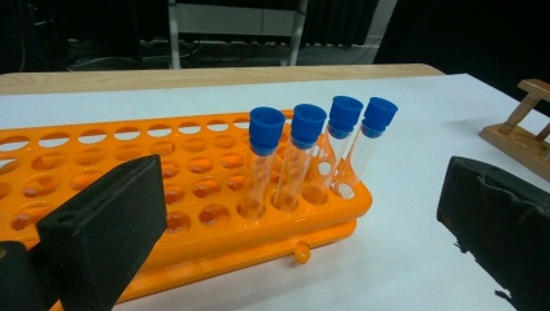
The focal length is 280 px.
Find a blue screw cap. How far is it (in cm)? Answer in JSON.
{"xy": [380, 110], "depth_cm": 15.3}
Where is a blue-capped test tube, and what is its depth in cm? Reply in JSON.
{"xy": [310, 115], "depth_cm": 13.9}
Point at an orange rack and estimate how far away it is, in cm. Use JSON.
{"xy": [56, 158], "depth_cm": 18.2}
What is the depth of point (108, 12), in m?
1.400
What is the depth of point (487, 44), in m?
1.013
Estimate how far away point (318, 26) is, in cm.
229.2
